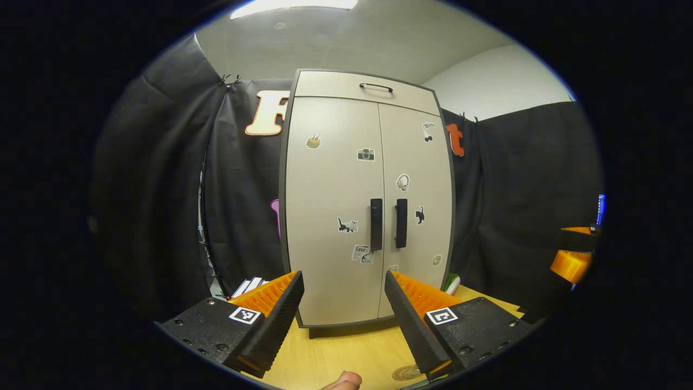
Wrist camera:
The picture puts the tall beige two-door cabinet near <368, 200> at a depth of 0.420 m.
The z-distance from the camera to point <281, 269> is 0.714 m.
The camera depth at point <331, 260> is 0.401 m.
